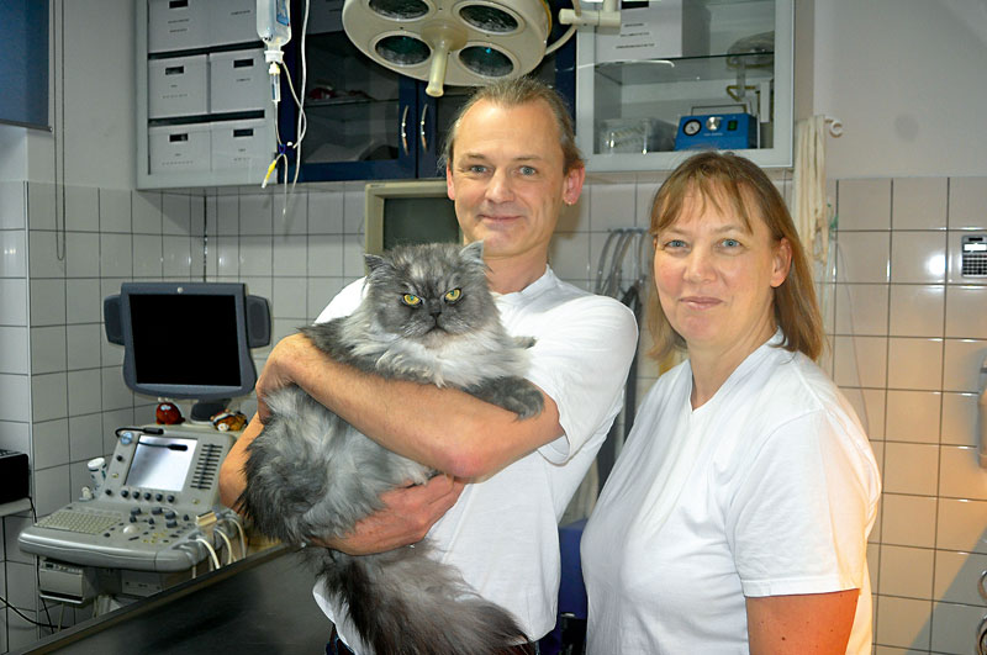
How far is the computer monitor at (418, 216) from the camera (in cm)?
301.4
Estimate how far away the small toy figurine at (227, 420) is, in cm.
294.7
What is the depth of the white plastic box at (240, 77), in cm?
331.8
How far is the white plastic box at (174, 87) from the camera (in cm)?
344.9
